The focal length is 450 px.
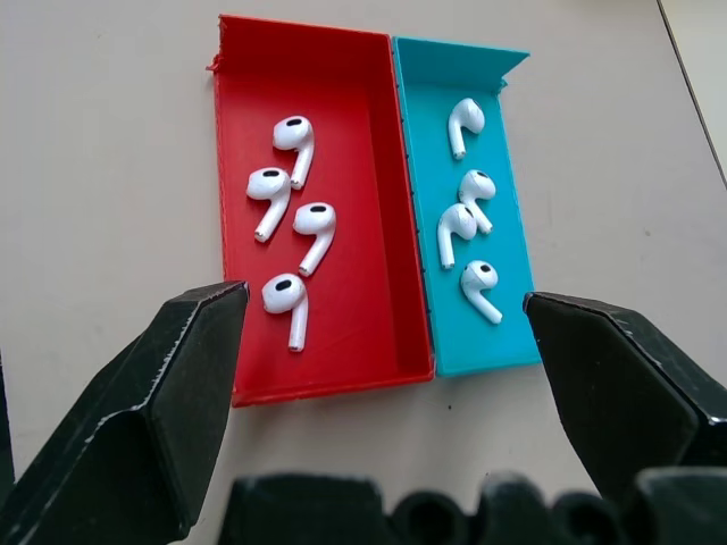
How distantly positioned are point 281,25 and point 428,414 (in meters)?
0.175

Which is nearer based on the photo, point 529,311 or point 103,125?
point 529,311

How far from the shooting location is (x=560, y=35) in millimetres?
272

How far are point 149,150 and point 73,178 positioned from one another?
31 mm

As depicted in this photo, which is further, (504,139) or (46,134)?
(504,139)

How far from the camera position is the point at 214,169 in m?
0.194

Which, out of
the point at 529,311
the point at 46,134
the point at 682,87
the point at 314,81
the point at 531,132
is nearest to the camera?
the point at 529,311

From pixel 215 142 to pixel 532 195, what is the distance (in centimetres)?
16.1

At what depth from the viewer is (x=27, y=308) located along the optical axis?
163 mm

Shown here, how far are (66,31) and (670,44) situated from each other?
35.8cm

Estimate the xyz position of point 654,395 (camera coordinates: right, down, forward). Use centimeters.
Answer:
(4.2, 1.8, 6.3)

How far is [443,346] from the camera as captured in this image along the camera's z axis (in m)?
0.201

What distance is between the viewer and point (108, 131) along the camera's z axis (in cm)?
18.5

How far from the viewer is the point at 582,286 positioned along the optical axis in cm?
23.3

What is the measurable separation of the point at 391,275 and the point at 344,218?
0.033 m

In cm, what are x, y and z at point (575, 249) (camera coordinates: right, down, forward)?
(11.6, -1.2, 23.8)

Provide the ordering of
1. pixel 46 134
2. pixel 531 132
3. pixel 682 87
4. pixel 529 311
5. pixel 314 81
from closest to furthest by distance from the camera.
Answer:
pixel 529 311 < pixel 46 134 < pixel 314 81 < pixel 531 132 < pixel 682 87

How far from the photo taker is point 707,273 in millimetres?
261

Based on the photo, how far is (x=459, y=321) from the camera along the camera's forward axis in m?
0.207

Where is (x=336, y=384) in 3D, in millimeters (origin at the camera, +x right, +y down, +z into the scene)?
(-8, 46, 181)

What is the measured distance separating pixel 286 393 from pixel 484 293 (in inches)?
4.19

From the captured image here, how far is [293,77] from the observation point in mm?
207

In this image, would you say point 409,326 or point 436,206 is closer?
point 409,326
